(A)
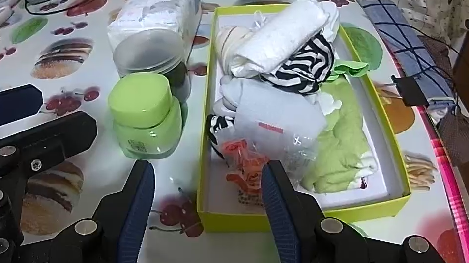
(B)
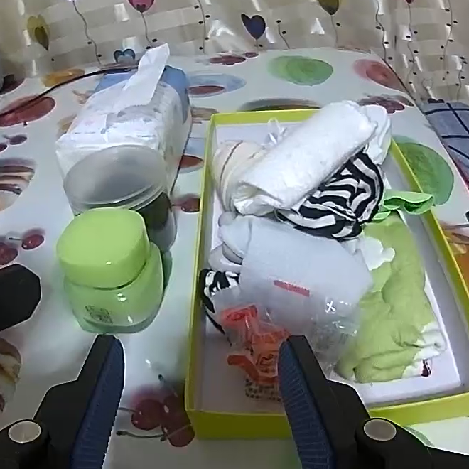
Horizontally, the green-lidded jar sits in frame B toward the left.
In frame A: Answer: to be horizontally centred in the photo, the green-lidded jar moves right.
